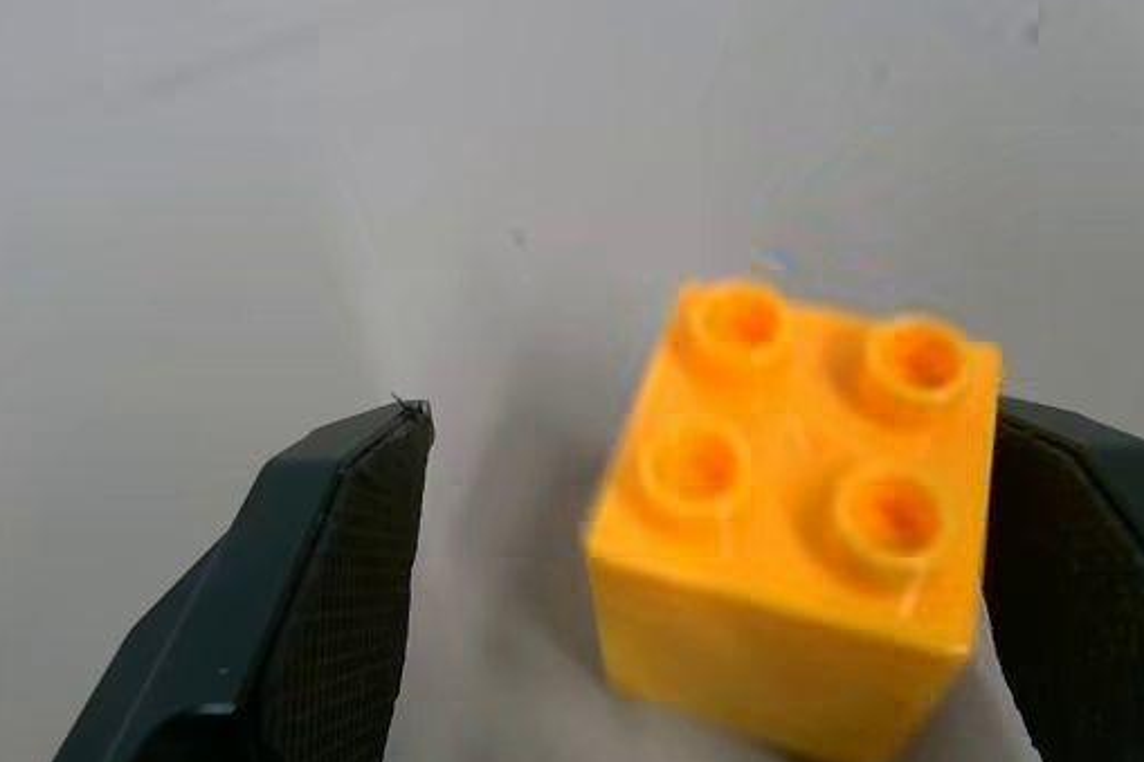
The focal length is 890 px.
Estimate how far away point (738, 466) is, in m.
0.075
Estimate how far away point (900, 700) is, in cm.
7.9
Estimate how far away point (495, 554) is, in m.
0.108
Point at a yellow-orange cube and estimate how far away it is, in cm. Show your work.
Position in the image: (790, 522)
Edges: (619, 448), (981, 578)
Size in the image = √((981 - 619)² + (578 - 448)²) = 385 px
Physical size ≈ 3.1 cm
Depth = focal length × physical size / size in the image = 890 × 3.1 / 385 = 7.2 cm
